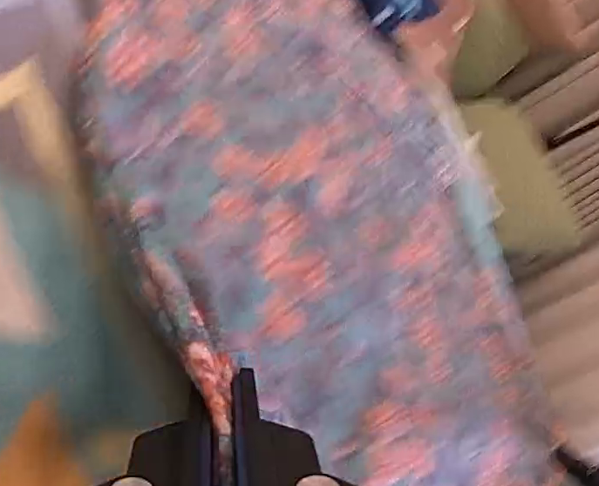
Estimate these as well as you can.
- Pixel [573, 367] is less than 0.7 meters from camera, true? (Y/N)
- N
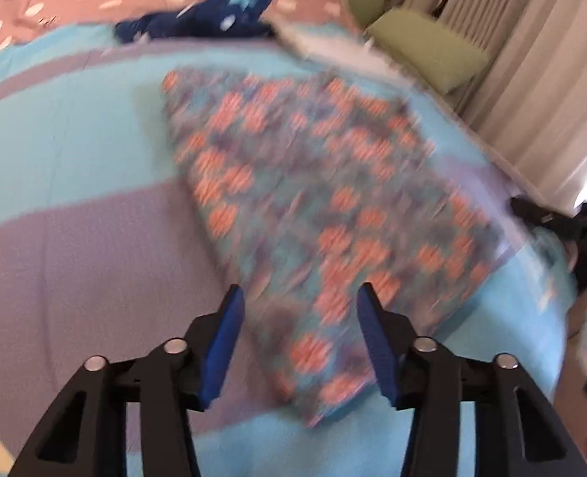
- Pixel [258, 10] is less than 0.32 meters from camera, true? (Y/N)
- N
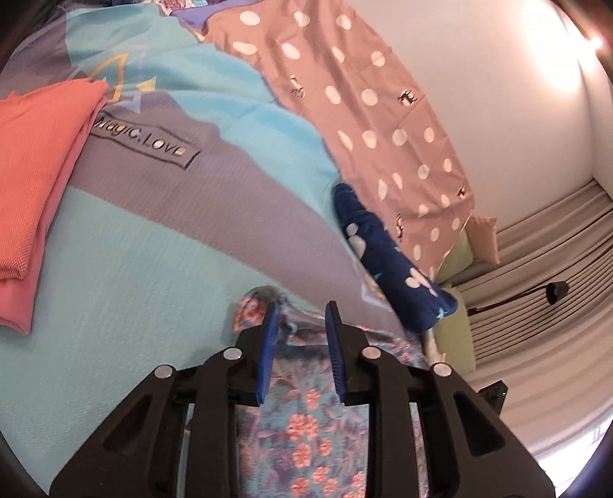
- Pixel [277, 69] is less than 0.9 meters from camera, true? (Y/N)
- Y
